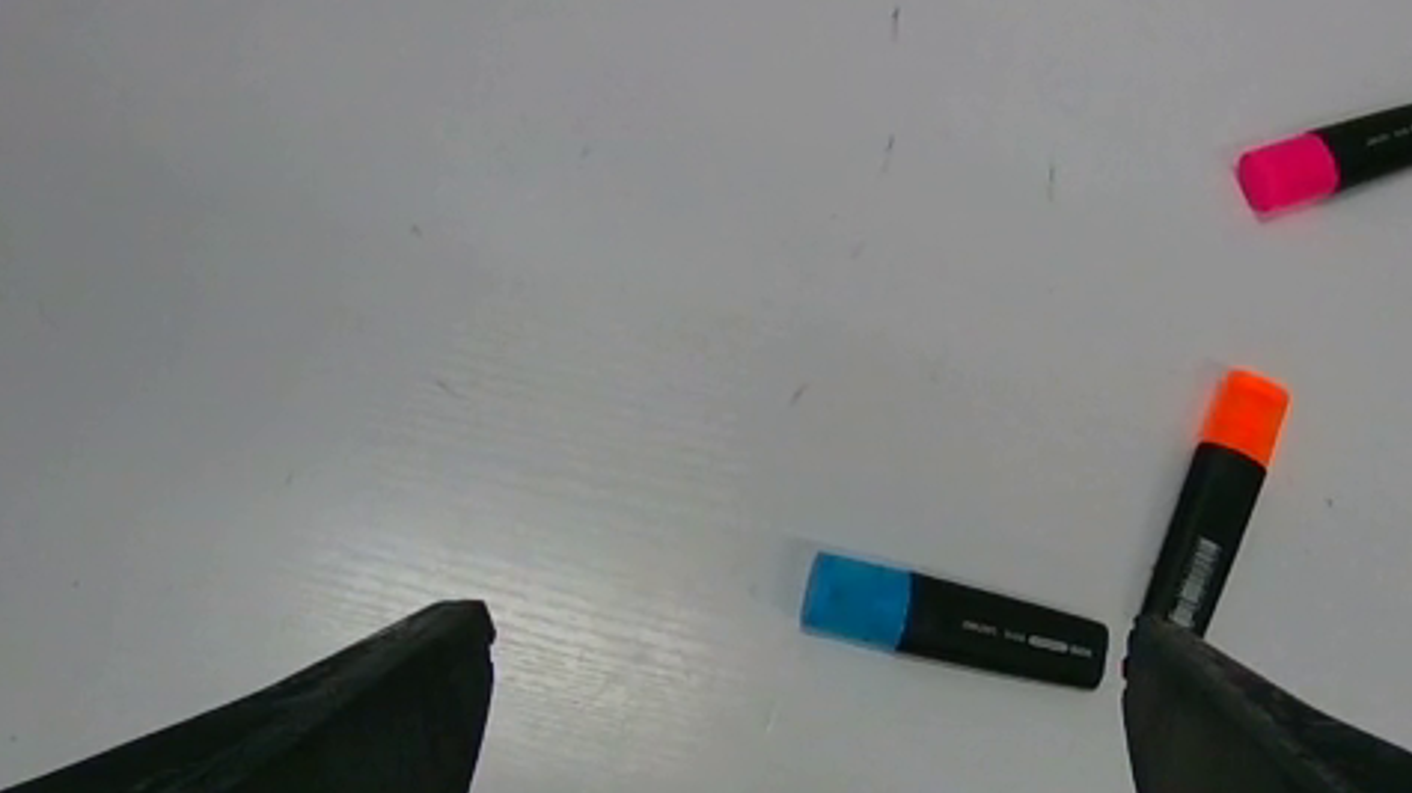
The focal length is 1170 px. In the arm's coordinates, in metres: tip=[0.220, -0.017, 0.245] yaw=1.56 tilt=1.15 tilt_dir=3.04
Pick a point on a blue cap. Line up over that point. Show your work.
Blue cap: at (857, 601)
Where the gripper would land: (674, 739)
Error right in the image ≈ 0.056 m
Error up in the image ≈ 0.046 m
Image right, in the arm's axes = (cos(yaw), sin(yaw)) = (cos(1.56), sin(1.56)) = (0.011, 1.000)
Image up, in the arm's axes = (-sin(yaw), cos(yaw)) = (-1.000, 0.011)
Move = error right · image right + error up · image up = 0.056 · (0.011, 1.000) + 0.046 · (-1.000, 0.011) = (-0.045, 0.057) m
New position = tip + move = (0.220, -0.017) + (-0.045, 0.057) = (0.175, 0.040) m
Distance to move = √((-0.045)² + 0.057²) = 0.073 m
Lined up before moving (within 0.02 m)? 0.073 ≥ 0.02, so no
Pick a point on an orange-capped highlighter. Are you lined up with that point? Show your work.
Orange-capped highlighter: at (1247, 414)
Where the gripper would land: (674, 739)
Error right in the image ≈ 0.198 m
Error up in the image ≈ 0.119 m
Image right, in the arm's axes = (cos(yaw), sin(yaw)) = (cos(1.56), sin(1.56)) = (0.011, 1.000)
Image up, in the arm's axes = (-sin(yaw), cos(yaw)) = (-1.000, 0.011)
Move = error right · image right + error up · image up = 0.198 · (0.011, 1.000) + 0.119 · (-1.000, 0.011) = (-0.117, 0.199) m
New position = tip + move = (0.220, -0.017) + (-0.117, 0.199) = (0.103, 0.182) m
Distance to move = √((-0.117)² + 0.199²) = 0.231 m
Lined up (within 0.02 m)? 0.231 ≥ 0.02, so no
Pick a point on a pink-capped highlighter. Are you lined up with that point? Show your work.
Pink-capped highlighter: at (1327, 161)
Where the gripper would land: (674, 739)
Error right in the image ≈ 0.240 m
Error up in the image ≈ 0.226 m
Image right, in the arm's axes = (cos(yaw), sin(yaw)) = (cos(1.56), sin(1.56)) = (0.011, 1.000)
Image up, in the arm's axes = (-sin(yaw), cos(yaw)) = (-1.000, 0.011)
Move = error right · image right + error up · image up = 0.240 · (0.011, 1.000) + 0.226 · (-1.000, 0.011) = (-0.223, 0.242) m
New position = tip + move = (0.220, -0.017) + (-0.223, 0.242) = (-0.003, 0.225) m
Distance to move = √((-0.223)² + 0.242²) = 0.329 m
Lined up (within 0.02 m)? 0.329 ≥ 0.02, so no
